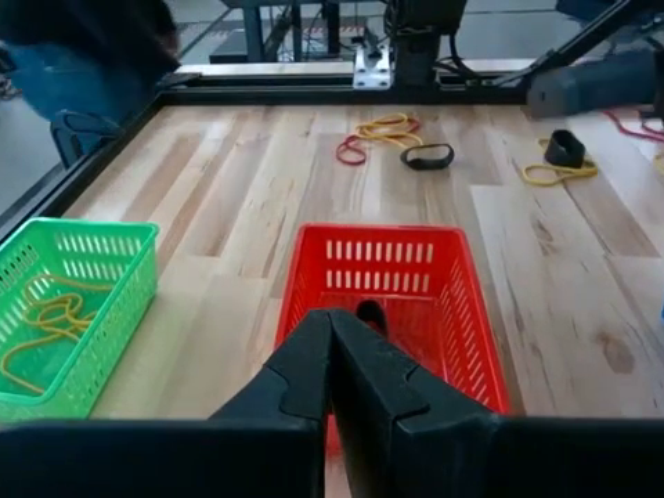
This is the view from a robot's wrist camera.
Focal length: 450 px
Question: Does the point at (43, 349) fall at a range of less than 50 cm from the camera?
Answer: yes

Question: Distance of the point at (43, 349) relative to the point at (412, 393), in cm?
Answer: The distance is about 32.1 cm.

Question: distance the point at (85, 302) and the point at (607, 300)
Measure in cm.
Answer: Somewhere around 38.9 cm.

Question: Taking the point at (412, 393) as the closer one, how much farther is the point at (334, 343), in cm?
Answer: 2.1 cm more distance.

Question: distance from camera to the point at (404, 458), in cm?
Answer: 5.7 cm.

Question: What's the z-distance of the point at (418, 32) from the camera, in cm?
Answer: Its depth is about 57.4 cm.

